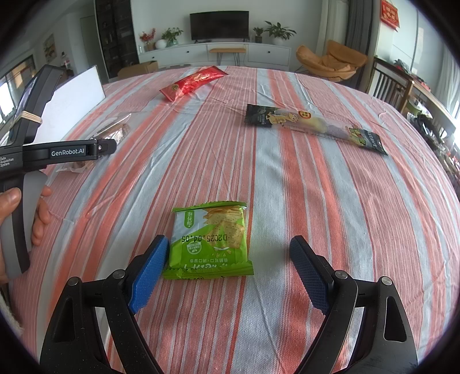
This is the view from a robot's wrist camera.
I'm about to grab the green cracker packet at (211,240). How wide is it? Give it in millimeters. 50
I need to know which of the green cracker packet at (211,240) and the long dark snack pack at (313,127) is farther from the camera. long dark snack pack
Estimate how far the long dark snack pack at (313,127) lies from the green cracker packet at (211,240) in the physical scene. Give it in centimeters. 18.8
